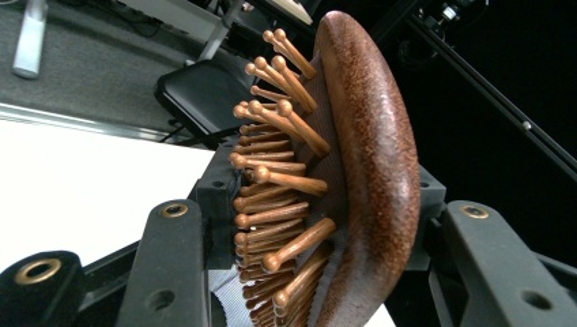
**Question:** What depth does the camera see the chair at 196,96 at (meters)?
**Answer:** 0.957 m, roughly.

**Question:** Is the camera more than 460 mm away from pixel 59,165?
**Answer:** no

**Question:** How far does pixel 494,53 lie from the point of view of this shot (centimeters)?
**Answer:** 98.1 cm.

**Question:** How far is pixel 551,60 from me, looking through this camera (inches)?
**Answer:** 34.3 in.

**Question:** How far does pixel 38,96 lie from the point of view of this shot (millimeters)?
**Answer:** Approximately 1120 mm.

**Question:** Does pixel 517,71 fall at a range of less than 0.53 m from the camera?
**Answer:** no

